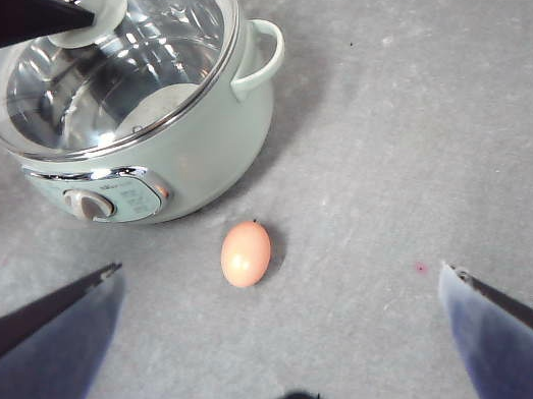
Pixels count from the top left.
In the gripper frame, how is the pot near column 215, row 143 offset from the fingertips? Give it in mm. left by 64; down by 31; forward by 252
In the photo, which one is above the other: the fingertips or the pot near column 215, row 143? the pot near column 215, row 143
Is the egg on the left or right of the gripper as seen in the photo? left
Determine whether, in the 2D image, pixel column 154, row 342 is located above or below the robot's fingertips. below
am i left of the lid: no
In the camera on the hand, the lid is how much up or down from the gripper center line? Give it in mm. up by 24
